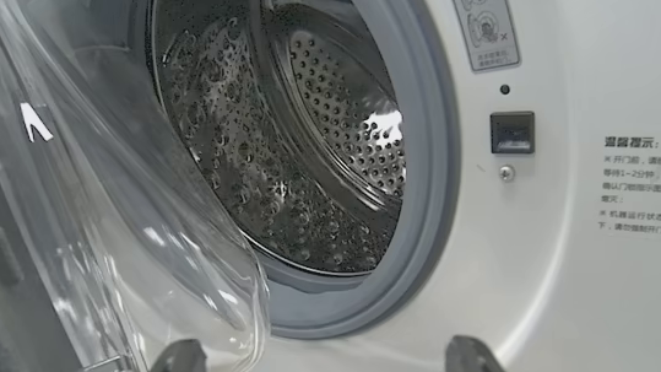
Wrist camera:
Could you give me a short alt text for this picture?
A close look into the drum of a white front-loading washing machine.
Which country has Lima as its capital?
Peru
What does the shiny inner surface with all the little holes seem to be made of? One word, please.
Metal
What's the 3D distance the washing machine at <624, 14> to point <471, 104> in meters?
Around 0.089 m.
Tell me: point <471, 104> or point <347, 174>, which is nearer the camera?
Point <471, 104>.
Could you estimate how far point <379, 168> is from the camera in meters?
Around 0.734 m.
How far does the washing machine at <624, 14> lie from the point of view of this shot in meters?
Around 0.262 m.
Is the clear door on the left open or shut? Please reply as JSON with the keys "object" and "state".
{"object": "door", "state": "open"}
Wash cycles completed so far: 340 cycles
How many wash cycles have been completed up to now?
So far, 340 wash cycles have been completed.
